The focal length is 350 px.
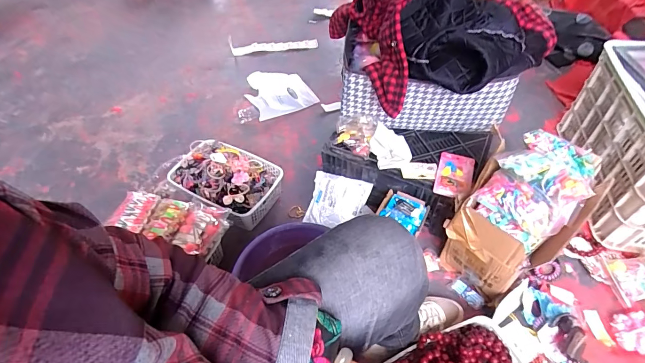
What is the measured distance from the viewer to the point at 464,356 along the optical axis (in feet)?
2.024

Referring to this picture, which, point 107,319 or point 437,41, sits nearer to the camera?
point 107,319

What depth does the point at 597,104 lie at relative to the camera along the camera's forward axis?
985 mm

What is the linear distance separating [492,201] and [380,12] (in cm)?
59.5

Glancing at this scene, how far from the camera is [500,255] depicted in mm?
677

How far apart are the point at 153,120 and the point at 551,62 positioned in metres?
1.627

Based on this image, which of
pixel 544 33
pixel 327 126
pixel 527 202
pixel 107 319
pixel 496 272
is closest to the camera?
pixel 107 319

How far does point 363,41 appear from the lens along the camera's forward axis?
96.3 cm

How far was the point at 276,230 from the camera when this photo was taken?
856mm

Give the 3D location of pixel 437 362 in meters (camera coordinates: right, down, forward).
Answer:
(0.204, 0.320, 0.615)

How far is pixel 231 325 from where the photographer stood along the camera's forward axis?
0.316m

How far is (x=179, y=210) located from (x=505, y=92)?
0.813m

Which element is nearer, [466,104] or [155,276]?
[155,276]

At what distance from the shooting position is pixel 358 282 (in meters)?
0.377

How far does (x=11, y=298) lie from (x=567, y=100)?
5.444ft

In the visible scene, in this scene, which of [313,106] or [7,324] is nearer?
[7,324]

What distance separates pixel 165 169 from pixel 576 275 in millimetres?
1200

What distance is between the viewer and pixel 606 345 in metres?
0.747

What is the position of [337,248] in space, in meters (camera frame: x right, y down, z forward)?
(0.017, 0.077, 0.397)

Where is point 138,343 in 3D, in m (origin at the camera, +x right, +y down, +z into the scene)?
(-0.097, 0.085, 0.184)

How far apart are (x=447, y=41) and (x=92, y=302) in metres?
0.726

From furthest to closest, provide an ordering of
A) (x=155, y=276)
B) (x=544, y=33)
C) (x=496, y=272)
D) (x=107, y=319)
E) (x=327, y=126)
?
(x=327, y=126)
(x=544, y=33)
(x=496, y=272)
(x=155, y=276)
(x=107, y=319)

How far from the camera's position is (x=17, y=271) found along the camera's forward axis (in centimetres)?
16.2
